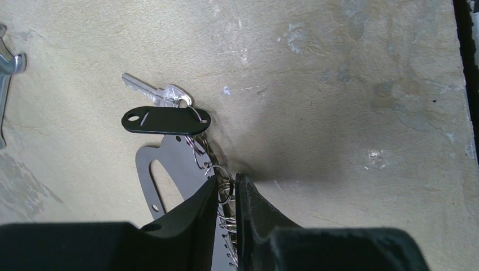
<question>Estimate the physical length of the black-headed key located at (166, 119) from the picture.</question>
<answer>0.05 meters</answer>
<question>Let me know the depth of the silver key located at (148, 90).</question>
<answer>0.15 meters</answer>
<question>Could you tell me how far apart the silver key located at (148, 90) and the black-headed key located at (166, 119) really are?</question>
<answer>0.03 meters</answer>
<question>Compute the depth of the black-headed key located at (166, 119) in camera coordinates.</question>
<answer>0.13 meters</answer>
